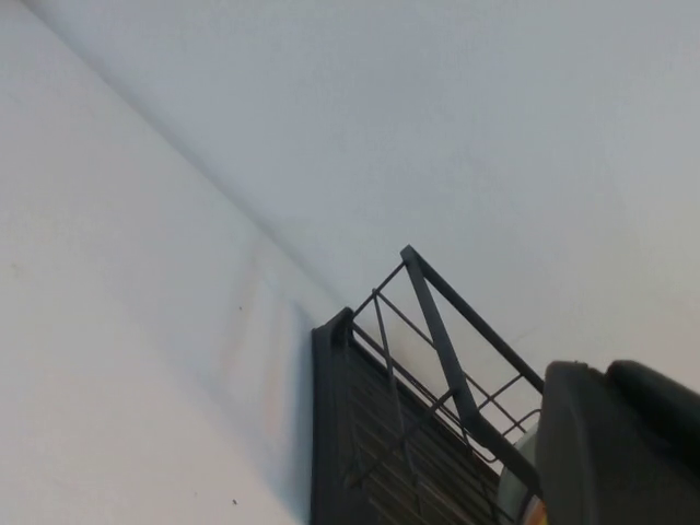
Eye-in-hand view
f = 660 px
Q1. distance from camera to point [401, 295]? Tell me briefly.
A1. Roughly 0.720m from the viewpoint.

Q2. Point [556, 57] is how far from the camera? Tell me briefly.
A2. About 0.620m.

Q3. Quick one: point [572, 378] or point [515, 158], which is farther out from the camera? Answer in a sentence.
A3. Point [515, 158] is farther.

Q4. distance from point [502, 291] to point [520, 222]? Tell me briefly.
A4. Estimated: 0.078m.

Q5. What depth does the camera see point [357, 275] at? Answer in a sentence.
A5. It's 0.710m away.

